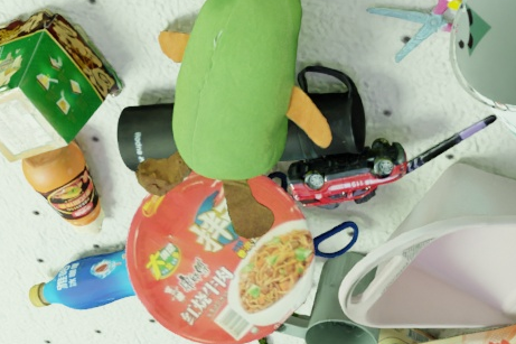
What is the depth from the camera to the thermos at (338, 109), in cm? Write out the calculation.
Edges: (117, 143), (362, 104)
Physical size parallel to the image plane ≈ 24.7 cm
Apparent size = √((362 - 117)² + (143 - 104)²) = 248 px
Focal length ≈ 1030 px
Distance = focal length · physical size / apparent size = 1030 · 24.7 / 248 = 102.6 cm
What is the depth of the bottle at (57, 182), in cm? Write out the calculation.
Edges: (58, 148), (90, 233)
Physical size parallel to the image plane ≈ 10.1 cm
Apparent size = √((90 - 58)² + (233 - 148)²) = 91 px
Distance = focal length · physical size / apparent size = 1030 · 10.1 / 91 = 114.3 cm
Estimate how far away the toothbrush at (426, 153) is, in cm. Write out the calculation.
Edges: (355, 200), (494, 115)
Physical size parallel to the image plane ≈ 16.6 cm
Apparent size = √((494 - 355)² + (200 - 115)²) = 163 px
Distance = focal length · physical size / apparent size = 1030 · 16.6 / 163 = 104.9 cm
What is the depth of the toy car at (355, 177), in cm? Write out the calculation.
Edges: (289, 192), (408, 159)
Physical size parallel to the image plane ≈ 12.2 cm
Apparent size = √((408 - 289)² + (192 - 159)²) = 123 px
Distance = focal length · physical size / apparent size = 1030 · 12.2 / 123 = 102.2 cm
